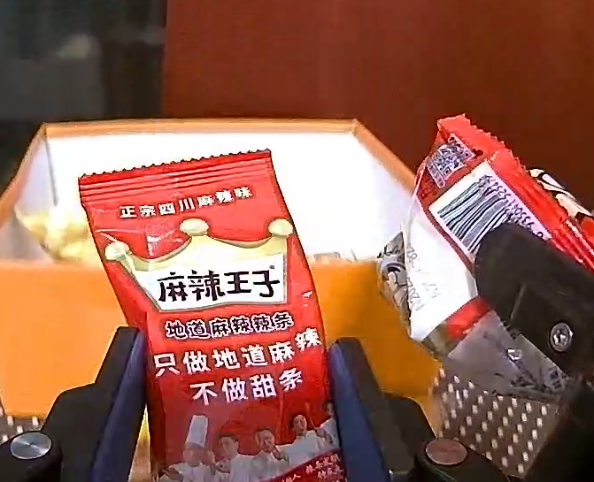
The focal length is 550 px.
**So how far away from us is the orange box at (x=54, y=325) in this picture, in inches?**
9.4 inches

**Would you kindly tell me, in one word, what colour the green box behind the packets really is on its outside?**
Orange

**what depth is the red spicy-strip packet at (x=244, y=387) at
(Unit: inches)**
4.4 inches

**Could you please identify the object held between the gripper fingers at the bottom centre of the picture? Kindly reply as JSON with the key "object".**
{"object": "red snack packet"}

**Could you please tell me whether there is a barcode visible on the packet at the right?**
Yes, there is.

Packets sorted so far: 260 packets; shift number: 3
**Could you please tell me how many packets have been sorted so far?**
So far, 260 packets have been sorted.

